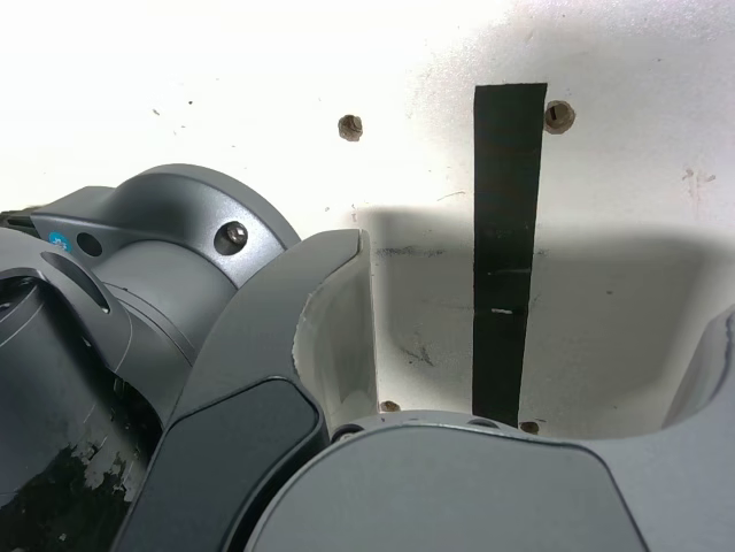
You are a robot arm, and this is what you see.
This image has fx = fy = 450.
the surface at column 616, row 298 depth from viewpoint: 154 mm.
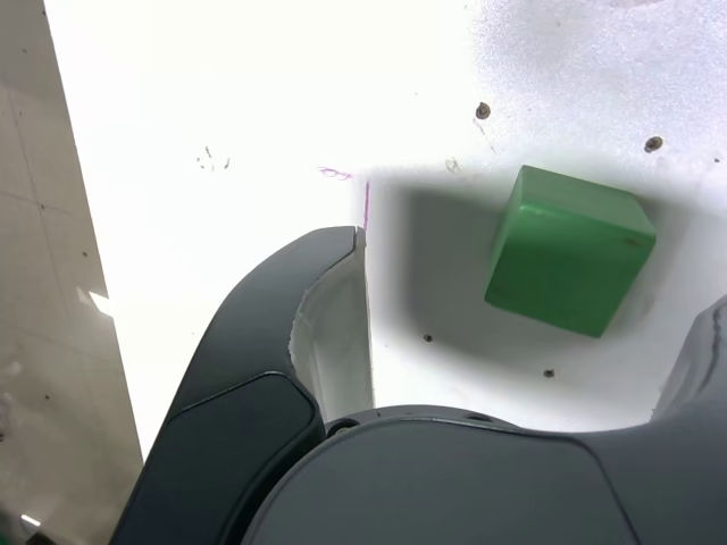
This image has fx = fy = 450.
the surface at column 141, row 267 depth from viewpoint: 261 mm.
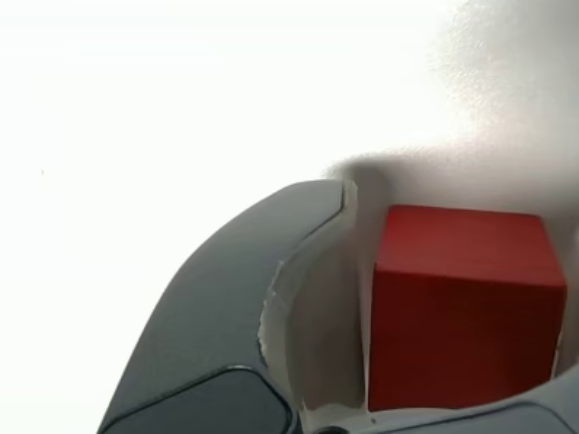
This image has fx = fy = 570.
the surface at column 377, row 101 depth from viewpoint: 143 mm.
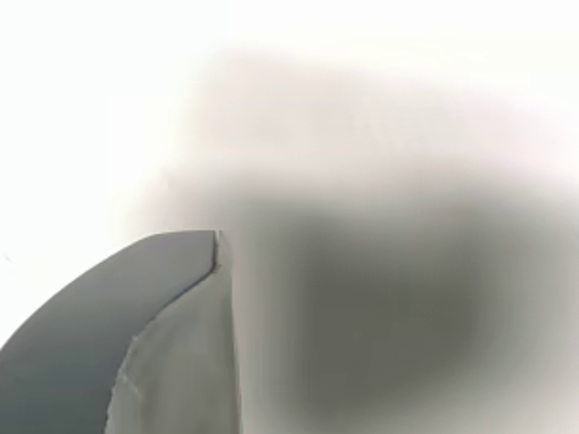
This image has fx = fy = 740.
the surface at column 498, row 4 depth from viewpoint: 227 mm.
